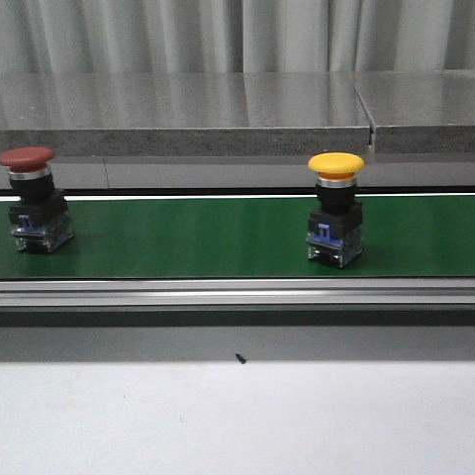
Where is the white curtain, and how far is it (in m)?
(19, 37), 1.271 m
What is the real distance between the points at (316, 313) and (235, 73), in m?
0.980
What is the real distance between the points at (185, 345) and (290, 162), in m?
0.367
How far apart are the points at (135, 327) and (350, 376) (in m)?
0.183
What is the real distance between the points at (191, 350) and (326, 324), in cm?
11.0
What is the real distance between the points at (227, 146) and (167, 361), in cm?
36.1
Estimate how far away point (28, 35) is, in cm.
129.2
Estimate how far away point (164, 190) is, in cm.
69.2
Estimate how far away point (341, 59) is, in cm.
120.0
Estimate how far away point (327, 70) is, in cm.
120.8
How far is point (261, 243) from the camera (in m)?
0.385
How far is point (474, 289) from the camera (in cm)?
34.3
